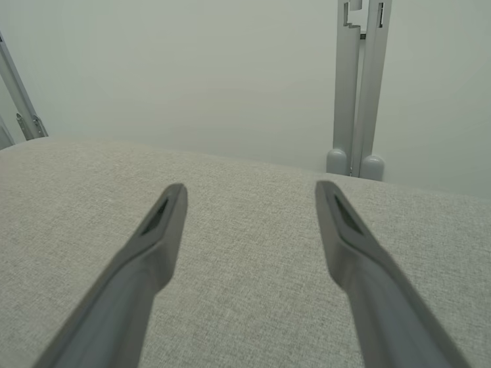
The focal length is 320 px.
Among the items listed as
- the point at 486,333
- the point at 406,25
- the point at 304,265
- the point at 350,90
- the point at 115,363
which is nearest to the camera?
the point at 115,363

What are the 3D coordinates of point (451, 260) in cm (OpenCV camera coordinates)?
(14.7, 5.5, 23.5)

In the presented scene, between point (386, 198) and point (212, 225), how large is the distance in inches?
6.47

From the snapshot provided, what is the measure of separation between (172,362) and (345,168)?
528 millimetres

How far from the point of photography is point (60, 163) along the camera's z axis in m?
0.432

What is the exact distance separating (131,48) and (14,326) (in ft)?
2.167

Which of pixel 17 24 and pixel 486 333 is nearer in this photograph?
pixel 486 333

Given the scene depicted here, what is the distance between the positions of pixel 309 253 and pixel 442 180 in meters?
0.437

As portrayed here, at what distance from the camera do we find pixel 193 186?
348 millimetres

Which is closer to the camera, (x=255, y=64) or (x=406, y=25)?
(x=406, y=25)

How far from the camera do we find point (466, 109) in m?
0.491

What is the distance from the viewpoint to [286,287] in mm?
227

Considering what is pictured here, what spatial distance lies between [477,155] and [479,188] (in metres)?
0.063

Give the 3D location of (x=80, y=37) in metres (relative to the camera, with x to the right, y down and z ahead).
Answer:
(-0.415, -0.367, 0.784)

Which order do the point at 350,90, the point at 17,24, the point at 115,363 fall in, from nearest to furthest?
1. the point at 115,363
2. the point at 350,90
3. the point at 17,24

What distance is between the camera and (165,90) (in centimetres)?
75.2

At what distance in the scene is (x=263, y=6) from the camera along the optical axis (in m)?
0.552

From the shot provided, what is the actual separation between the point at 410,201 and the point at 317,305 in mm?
153

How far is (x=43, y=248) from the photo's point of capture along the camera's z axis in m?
0.285

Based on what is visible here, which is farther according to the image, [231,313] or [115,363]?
[231,313]

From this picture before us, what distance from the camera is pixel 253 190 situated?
336mm

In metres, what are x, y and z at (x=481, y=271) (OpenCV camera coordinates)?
(0.162, 0.060, 0.226)

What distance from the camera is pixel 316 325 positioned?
20.1 centimetres
